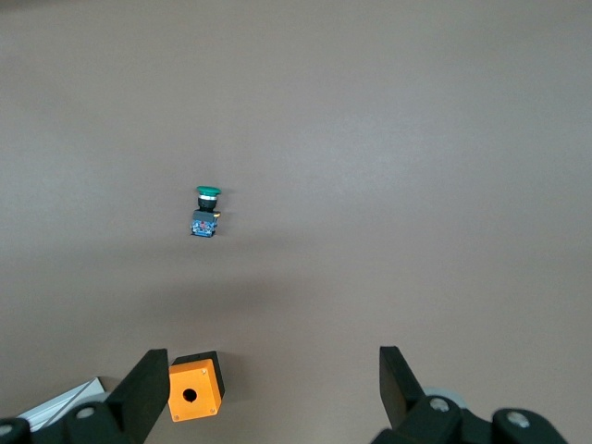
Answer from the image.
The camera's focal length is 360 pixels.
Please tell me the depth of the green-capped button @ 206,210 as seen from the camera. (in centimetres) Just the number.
56.9

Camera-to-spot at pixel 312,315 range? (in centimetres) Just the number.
60.6

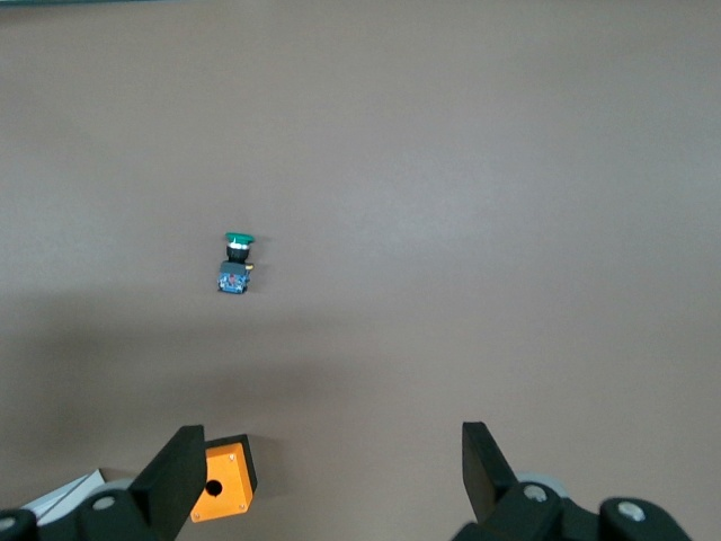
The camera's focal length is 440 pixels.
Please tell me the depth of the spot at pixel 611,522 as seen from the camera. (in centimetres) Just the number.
9.3

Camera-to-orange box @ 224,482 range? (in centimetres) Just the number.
54.8

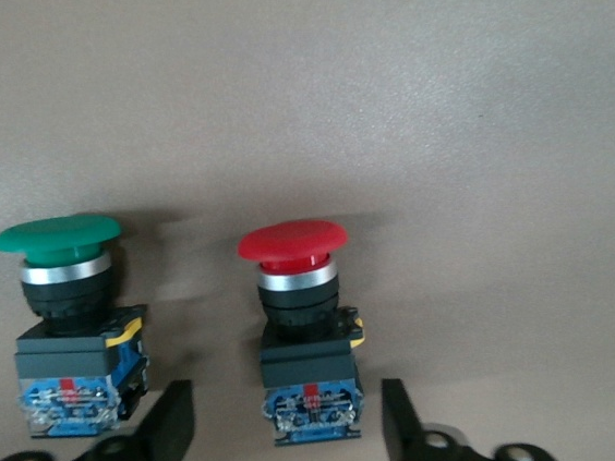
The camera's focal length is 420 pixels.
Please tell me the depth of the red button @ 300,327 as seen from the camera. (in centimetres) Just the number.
15.0

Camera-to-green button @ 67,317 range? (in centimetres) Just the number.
14.9

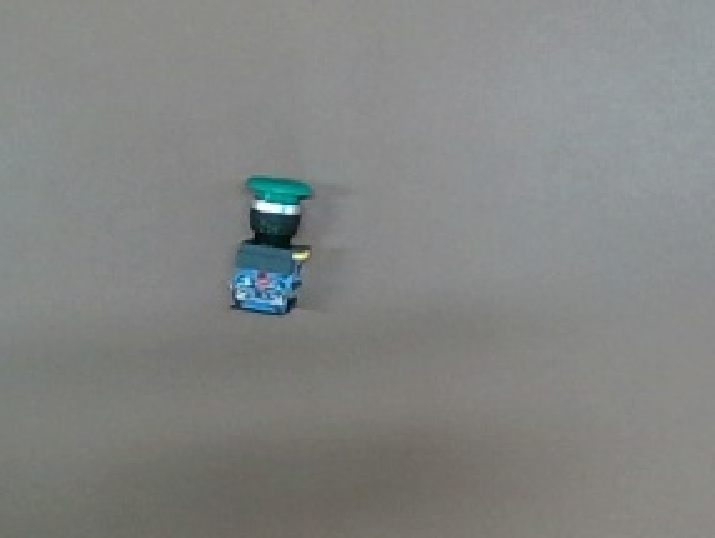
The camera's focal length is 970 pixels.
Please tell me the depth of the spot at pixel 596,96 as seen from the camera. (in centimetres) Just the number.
56.7

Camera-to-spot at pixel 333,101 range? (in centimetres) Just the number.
59.5

